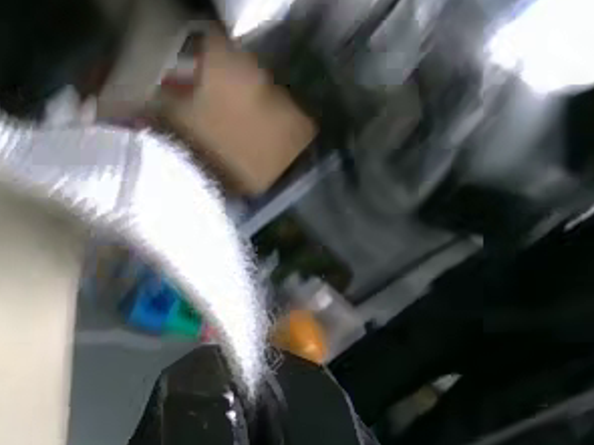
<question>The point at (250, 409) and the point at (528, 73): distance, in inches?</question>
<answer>Close to 9in.</answer>
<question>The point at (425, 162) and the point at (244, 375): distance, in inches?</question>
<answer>Close to 8in.</answer>
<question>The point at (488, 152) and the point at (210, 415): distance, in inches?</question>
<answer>Close to 9in.</answer>
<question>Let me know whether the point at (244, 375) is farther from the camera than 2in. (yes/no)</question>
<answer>Yes</answer>
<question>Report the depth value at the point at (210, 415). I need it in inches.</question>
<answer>Roughly 3in from the viewpoint.</answer>
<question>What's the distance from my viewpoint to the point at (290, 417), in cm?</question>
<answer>I'd say 7cm.</answer>
